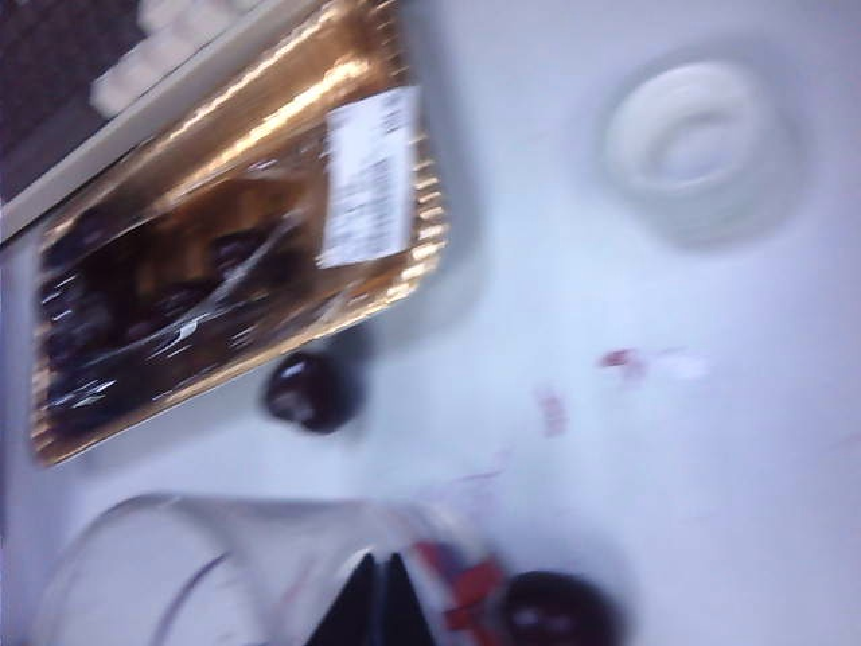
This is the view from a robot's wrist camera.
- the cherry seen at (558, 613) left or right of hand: right
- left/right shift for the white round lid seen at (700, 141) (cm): right: 7.8
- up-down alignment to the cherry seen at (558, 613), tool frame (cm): down: 5.0
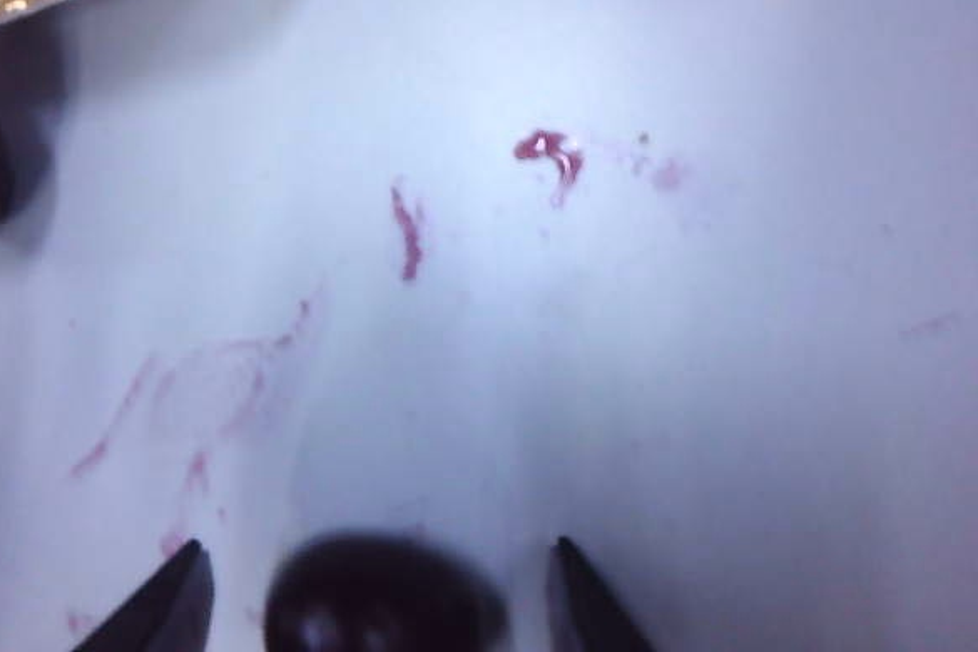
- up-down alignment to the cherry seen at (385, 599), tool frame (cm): down: 0.4
